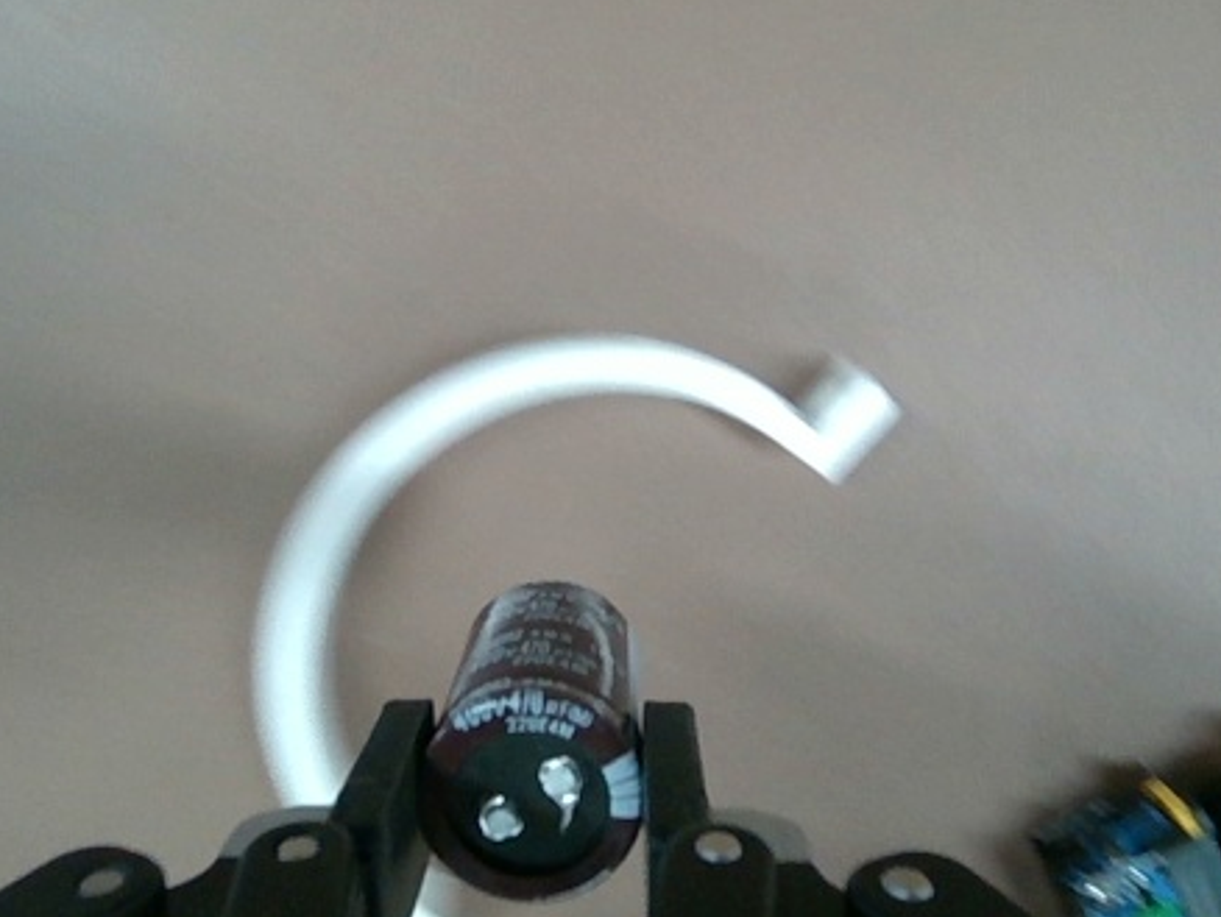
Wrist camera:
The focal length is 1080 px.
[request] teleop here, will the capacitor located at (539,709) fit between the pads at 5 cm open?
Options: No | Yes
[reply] Yes
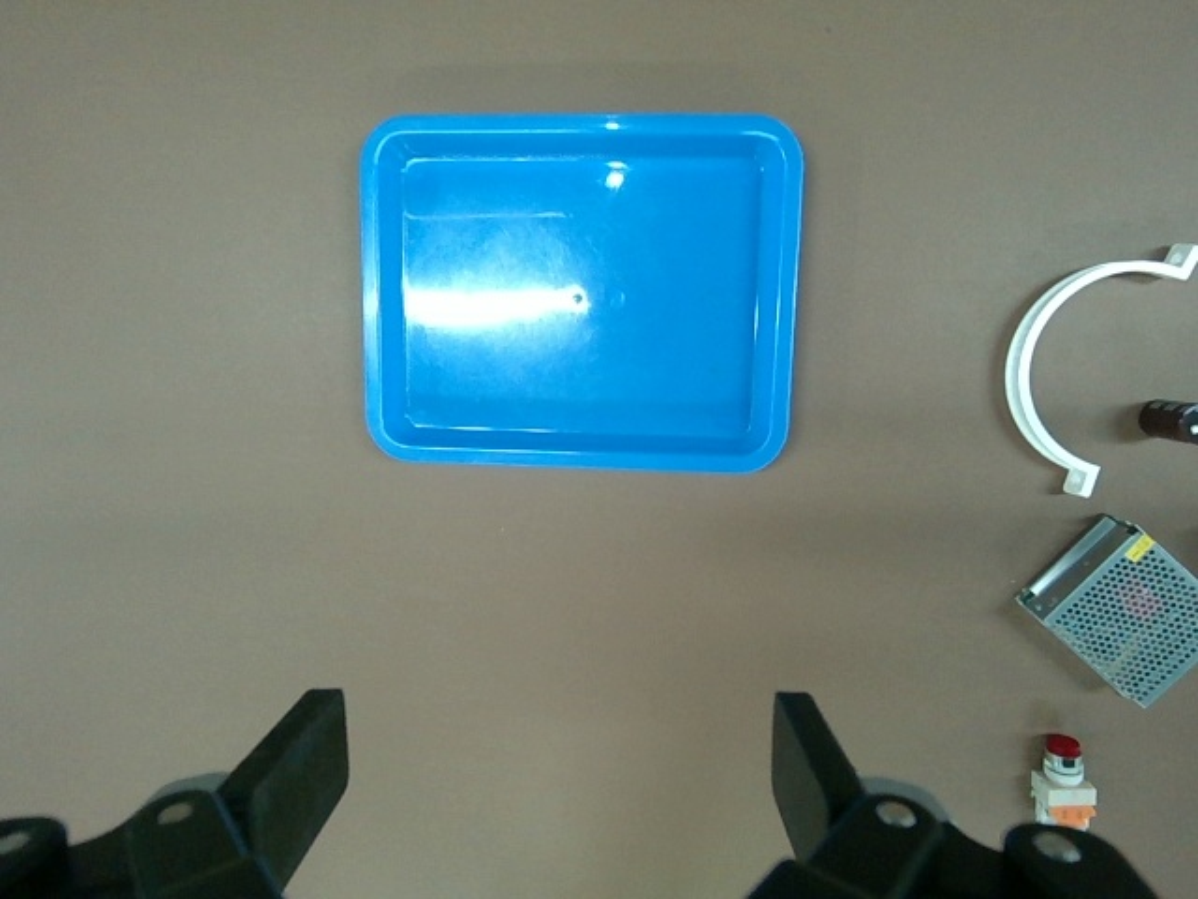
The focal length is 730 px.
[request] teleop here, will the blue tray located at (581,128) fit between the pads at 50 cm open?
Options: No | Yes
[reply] Yes
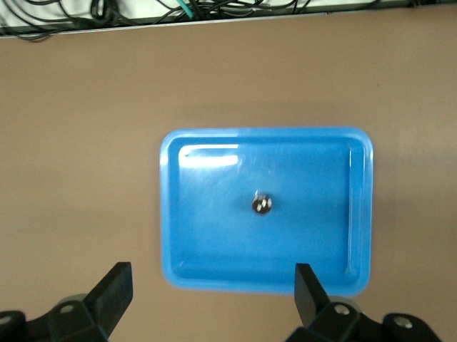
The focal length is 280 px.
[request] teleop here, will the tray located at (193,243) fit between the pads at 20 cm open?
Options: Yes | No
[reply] No
